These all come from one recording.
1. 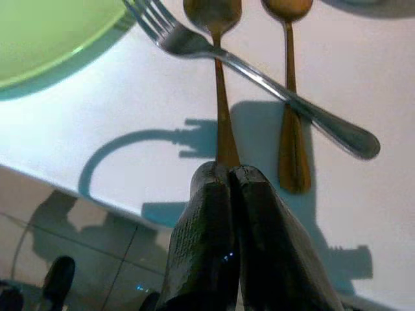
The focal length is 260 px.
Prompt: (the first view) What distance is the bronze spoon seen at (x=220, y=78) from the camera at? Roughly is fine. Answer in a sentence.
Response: The distance between the lens and the bronze spoon seen at (x=220, y=78) is 16 cm.

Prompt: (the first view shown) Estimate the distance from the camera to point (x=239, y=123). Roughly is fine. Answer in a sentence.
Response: Along the camera's viewing axis, point (x=239, y=123) is 15 cm out.

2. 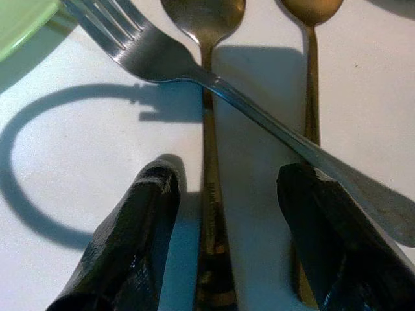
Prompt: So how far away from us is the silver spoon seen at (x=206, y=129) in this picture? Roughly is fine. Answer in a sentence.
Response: The silver spoon seen at (x=206, y=129) is at a depth of 11 cm.

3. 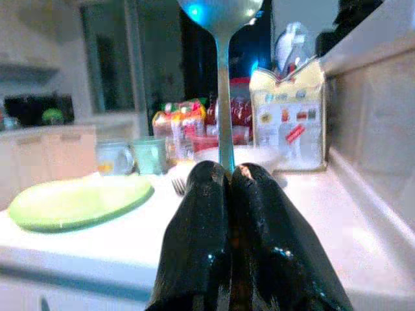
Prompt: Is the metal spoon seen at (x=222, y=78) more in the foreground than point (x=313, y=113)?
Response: Yes.

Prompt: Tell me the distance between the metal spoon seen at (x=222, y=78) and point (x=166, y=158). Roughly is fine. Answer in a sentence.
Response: The estimated distance from point (x=166, y=158) to the metal spoon seen at (x=222, y=78) is 53 cm.

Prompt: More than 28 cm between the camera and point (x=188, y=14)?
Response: No.

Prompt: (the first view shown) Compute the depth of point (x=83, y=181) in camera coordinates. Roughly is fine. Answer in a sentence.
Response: The distance from the camera to point (x=83, y=181) comes out to 14 cm.

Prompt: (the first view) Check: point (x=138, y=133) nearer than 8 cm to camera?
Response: No.

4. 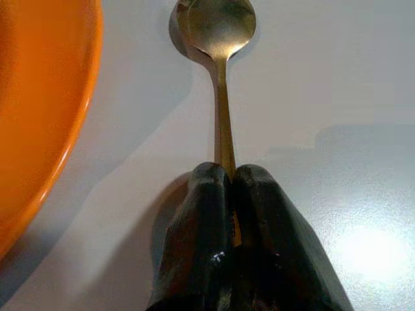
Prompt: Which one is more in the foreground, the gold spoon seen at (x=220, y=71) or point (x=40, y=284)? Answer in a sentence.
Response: Between the gold spoon seen at (x=220, y=71) and point (x=40, y=284), the lens is nearest to point (x=40, y=284).

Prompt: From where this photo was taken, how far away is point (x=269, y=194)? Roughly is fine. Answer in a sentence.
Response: The depth of point (x=269, y=194) is 7 cm.

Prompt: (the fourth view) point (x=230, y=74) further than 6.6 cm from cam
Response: Yes.

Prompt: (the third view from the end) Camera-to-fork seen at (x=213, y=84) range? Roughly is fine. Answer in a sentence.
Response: Measured from the camera, the fork seen at (x=213, y=84) is 11 cm away.

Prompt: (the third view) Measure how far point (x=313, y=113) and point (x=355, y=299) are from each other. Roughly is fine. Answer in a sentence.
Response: The straight-line distance between point (x=313, y=113) and point (x=355, y=299) is 37 cm.

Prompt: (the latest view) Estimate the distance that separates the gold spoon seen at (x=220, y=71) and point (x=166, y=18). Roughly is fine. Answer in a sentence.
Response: As the crow flies, the gold spoon seen at (x=220, y=71) to point (x=166, y=18) is 4 cm.

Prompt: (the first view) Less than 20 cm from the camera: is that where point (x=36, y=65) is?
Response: Yes.

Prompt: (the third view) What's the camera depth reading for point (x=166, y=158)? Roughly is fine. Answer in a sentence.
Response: From the lens, point (x=166, y=158) is about 64 cm away.

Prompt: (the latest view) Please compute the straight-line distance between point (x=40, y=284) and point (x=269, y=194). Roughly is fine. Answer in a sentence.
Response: In the real scene, point (x=40, y=284) and point (x=269, y=194) are separated by 9 cm, point to point.

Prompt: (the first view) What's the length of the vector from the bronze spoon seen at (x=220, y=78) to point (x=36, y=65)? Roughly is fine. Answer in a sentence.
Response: The distance of the bronze spoon seen at (x=220, y=78) from point (x=36, y=65) is about 10 cm.

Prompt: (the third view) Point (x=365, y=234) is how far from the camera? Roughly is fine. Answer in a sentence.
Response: The estimated depth of point (x=365, y=234) from the camera is 29 cm.

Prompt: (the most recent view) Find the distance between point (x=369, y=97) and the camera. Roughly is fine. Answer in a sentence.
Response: Point (x=369, y=97) is at a depth of 12 cm.

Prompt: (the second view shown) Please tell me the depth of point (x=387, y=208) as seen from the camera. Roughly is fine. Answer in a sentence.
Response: The range from the camera to point (x=387, y=208) is 10 cm.

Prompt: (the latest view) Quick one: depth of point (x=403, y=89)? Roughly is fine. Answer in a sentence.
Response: The distance from the camera to point (x=403, y=89) comes out to 12 cm.

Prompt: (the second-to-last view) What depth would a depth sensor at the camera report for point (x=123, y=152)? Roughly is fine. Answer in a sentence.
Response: The range from the camera to point (x=123, y=152) is 59 cm.

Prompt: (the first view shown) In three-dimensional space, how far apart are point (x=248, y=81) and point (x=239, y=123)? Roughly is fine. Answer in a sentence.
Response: The Euclidean distance from point (x=248, y=81) to point (x=239, y=123) measures 3 cm.

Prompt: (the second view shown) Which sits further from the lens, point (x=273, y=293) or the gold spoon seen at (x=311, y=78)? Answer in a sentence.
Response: Of the two, the gold spoon seen at (x=311, y=78) and point (x=273, y=293), the farther is the gold spoon seen at (x=311, y=78).

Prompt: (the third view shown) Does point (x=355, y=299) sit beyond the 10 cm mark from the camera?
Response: Yes.

